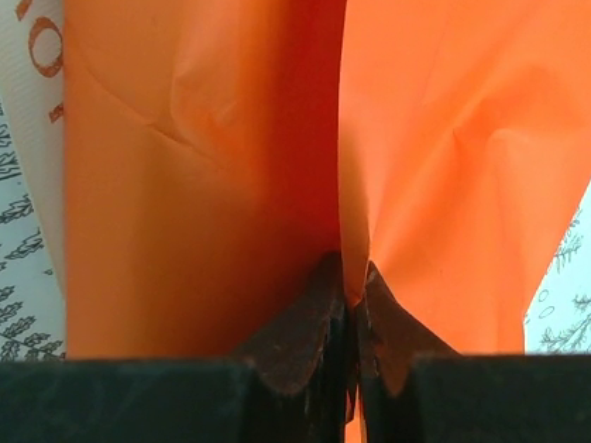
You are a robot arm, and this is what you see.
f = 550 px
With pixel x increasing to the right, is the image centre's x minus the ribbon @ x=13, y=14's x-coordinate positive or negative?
Positive.

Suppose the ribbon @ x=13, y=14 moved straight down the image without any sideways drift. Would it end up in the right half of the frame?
No.

